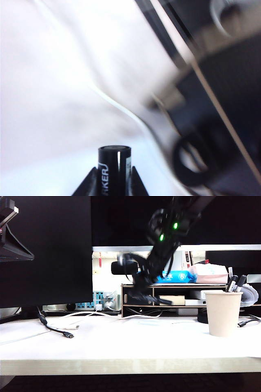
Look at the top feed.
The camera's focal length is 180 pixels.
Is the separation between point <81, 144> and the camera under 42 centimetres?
Yes.
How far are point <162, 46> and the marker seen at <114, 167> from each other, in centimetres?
17.4 centimetres
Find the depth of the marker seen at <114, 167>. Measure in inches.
That's 3.6 inches.
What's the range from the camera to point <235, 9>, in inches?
10.0 inches from the camera.
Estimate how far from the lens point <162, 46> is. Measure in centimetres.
Around 22.8 centimetres.
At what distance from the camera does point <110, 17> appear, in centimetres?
About 22.1 centimetres from the camera.
